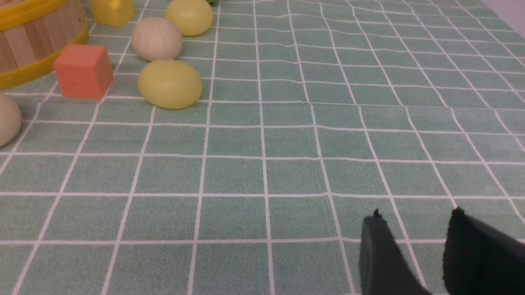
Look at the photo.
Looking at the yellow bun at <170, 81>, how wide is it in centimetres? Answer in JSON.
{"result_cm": 5.6}
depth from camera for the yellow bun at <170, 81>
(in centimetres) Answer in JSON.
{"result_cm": 32.4}
